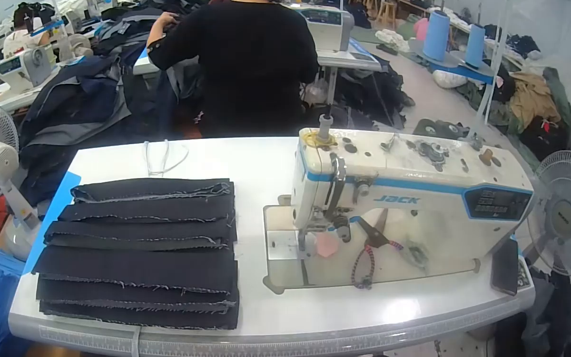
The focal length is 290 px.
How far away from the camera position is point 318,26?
1.276 meters

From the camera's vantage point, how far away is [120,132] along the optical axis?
0.990m

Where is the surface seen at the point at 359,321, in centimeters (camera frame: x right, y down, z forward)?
(13.2, 22.6, 43.2)

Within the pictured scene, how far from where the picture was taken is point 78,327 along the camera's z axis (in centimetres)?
34.6

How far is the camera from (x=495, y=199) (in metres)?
0.416

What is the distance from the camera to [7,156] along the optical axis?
494 mm

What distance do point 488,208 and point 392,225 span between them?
0.705 feet

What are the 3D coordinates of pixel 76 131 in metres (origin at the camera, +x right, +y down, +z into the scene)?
(-0.730, -0.198, 0.848)

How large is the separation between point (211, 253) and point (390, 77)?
2344 millimetres

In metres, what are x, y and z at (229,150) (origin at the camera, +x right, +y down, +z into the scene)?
(-0.134, -0.070, 0.710)

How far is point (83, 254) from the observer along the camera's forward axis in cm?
37.8

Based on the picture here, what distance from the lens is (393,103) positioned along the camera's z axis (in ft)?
7.243

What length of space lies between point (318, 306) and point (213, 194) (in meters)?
0.274

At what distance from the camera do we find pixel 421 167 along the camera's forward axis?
0.384 metres

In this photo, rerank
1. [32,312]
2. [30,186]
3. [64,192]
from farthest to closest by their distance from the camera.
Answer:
[30,186], [64,192], [32,312]

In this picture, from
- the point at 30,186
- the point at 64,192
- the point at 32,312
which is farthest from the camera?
the point at 30,186

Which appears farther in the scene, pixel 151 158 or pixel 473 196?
pixel 151 158

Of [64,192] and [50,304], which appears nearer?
[50,304]

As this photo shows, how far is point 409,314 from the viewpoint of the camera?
0.444 m

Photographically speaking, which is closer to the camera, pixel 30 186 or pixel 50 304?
pixel 50 304

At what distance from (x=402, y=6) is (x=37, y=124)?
497.2 centimetres

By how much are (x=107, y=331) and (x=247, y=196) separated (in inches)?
14.85

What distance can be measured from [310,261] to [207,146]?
1.262 ft
